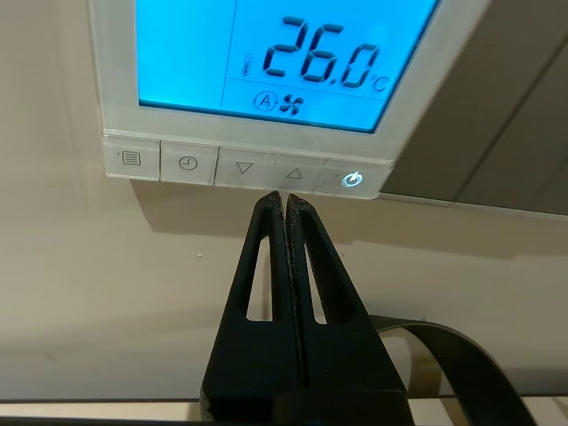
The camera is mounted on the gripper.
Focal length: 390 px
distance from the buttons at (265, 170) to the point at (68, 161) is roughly 6.8 cm
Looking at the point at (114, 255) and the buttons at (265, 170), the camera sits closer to the buttons at (265, 170).
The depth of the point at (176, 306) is 19.7 cm.
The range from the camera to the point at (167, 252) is 16.4 cm.
